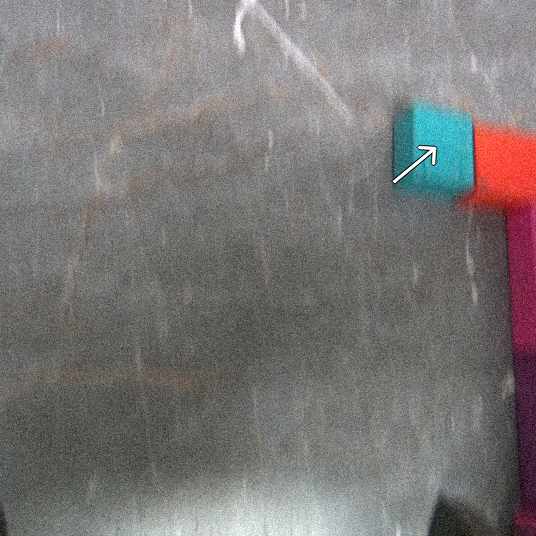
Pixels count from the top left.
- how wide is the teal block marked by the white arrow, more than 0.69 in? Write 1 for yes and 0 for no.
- 1
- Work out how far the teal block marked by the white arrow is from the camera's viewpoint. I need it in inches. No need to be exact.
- 7 in
